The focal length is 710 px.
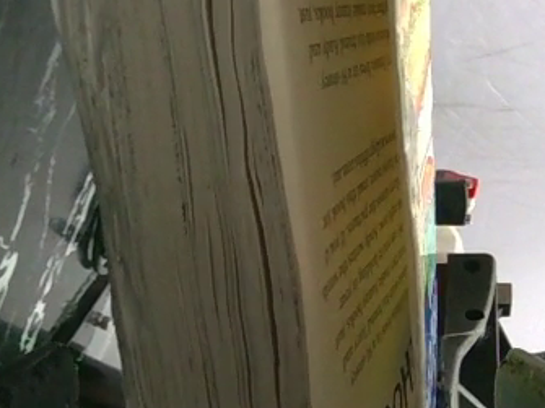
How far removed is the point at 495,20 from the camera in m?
0.557

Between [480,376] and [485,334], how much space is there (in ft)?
0.060

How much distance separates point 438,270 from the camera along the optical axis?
0.316 meters

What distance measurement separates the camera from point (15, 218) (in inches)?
8.42

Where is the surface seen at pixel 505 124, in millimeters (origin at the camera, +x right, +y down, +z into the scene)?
(194, -65, 588)

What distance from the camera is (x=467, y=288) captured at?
29.8cm

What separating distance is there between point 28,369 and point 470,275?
223mm

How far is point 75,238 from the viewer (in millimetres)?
318

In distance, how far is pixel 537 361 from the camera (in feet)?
0.423

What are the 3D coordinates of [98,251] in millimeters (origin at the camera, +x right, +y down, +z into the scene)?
(-97, 27, 398)

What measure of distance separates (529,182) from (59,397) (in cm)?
53.9

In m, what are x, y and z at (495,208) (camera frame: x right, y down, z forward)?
(0.198, 0.005, 0.619)

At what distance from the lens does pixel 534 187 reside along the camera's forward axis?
23.86 inches

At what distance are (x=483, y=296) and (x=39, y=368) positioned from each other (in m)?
0.213

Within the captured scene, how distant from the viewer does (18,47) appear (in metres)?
0.161

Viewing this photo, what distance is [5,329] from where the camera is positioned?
259mm
